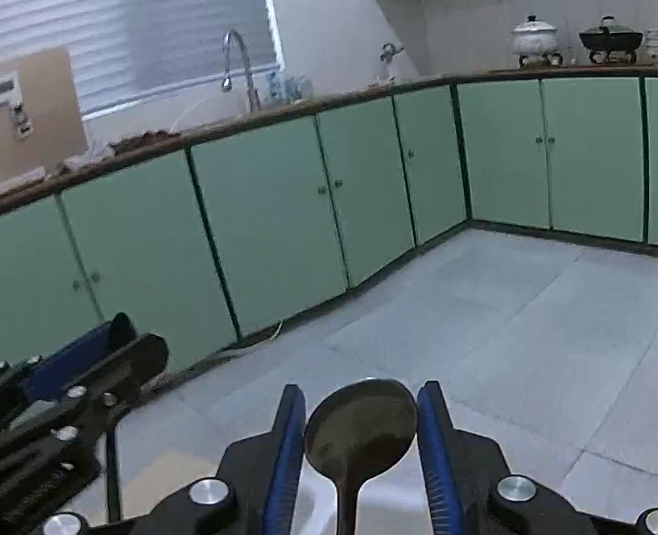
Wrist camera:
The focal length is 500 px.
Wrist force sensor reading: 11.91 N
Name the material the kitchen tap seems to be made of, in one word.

Metal

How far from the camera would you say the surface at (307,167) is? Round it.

174 centimetres

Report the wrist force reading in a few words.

11.91 N

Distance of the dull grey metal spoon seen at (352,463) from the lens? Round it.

11 centimetres

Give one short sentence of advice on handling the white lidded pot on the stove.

Check that it isn't hot, then keep it level while lifting it.

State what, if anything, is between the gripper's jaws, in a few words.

A dark, shiny spoon

